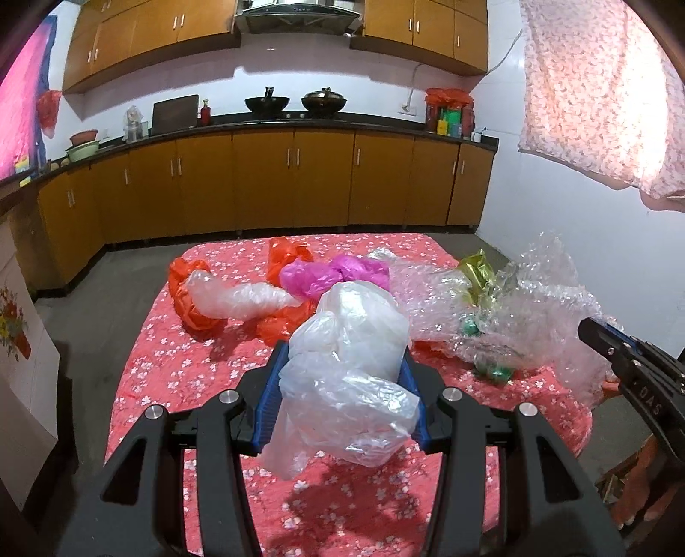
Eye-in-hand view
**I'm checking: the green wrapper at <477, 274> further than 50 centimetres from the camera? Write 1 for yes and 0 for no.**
0

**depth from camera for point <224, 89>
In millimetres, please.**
1512 millimetres, roughly.

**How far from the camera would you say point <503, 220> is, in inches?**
It's 68 inches away.

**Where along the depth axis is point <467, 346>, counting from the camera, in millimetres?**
The camera is 214 millimetres from point <467, 346>.

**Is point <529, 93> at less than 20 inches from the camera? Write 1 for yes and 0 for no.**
0

